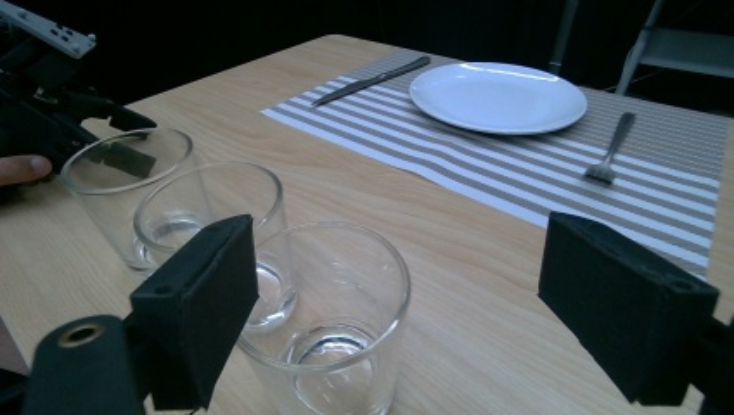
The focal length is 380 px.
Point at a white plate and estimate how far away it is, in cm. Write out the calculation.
Pixel: (501, 99)
Opposite edges: (410, 90), (586, 106)
Apparent span = √((586 - 410)² + (106 - 90)²) = 177 px
Real span ≈ 19.8 cm
Depth = focal length · real span / apparent span = 380 · 19.8 / 177 = 42.5 cm
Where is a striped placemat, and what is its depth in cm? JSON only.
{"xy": [518, 172], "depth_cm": 35.1}
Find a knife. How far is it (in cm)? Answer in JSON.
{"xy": [357, 85], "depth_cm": 51.1}
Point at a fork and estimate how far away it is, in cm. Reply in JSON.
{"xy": [599, 172], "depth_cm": 33.5}
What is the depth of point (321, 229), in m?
0.180
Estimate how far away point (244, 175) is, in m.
0.221
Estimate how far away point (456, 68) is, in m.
0.513
